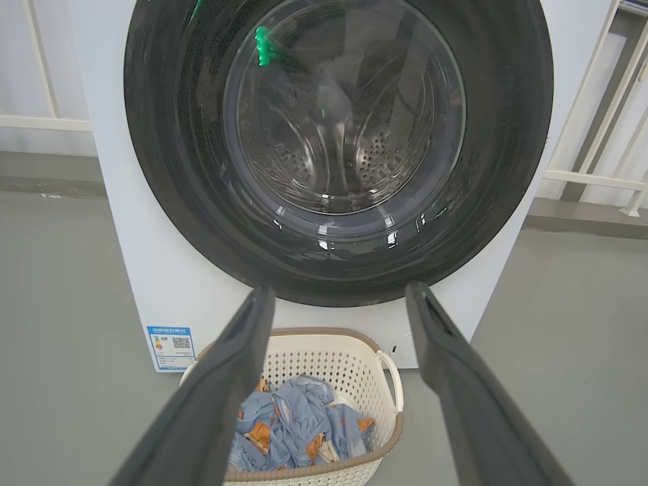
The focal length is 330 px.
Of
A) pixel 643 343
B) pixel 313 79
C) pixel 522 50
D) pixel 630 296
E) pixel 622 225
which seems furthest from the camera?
pixel 622 225

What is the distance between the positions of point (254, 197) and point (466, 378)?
40.1 centimetres

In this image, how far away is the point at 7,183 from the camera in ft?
3.701

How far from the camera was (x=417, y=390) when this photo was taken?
61.9 centimetres

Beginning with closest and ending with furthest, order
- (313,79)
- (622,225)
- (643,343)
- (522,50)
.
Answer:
(522,50), (313,79), (643,343), (622,225)

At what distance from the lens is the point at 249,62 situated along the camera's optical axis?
366mm

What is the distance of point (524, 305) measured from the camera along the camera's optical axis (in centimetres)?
88.0

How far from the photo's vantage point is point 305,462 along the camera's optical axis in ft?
1.494

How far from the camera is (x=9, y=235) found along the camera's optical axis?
0.944m

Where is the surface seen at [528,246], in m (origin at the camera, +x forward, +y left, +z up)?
(1.191, -0.763, -0.012)

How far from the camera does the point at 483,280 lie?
1.747 ft

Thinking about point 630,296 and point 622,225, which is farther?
point 622,225

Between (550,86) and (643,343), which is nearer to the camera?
(550,86)

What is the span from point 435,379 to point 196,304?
1.614 ft

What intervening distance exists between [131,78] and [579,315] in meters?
1.090

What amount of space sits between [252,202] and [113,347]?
44.9cm

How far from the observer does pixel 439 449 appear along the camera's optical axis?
52.9 cm

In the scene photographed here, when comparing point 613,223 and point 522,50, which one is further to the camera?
point 613,223

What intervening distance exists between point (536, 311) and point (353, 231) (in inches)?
26.81

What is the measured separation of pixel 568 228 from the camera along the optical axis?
4.345ft

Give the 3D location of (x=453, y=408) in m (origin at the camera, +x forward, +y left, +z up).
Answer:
(0.070, -0.028, -0.036)

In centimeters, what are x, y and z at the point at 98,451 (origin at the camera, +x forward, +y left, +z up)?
(49.6, 32.4, -30.2)

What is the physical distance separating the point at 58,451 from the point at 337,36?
2.213ft
